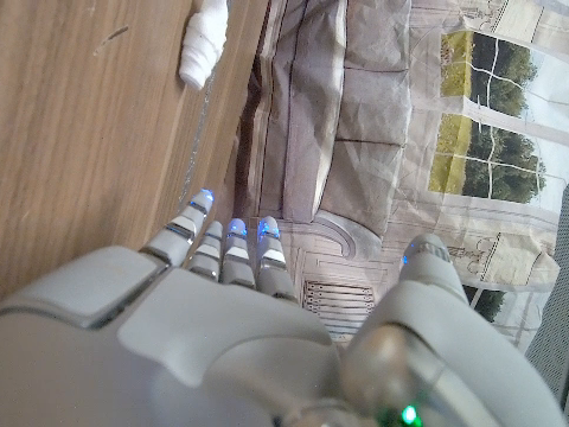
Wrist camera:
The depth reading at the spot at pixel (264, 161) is fifty-eight centimetres.
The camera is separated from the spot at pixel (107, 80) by sixteen centimetres.
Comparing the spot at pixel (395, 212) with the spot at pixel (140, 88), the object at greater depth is the spot at pixel (395, 212).
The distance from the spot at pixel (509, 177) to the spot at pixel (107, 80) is seventy-three centimetres.
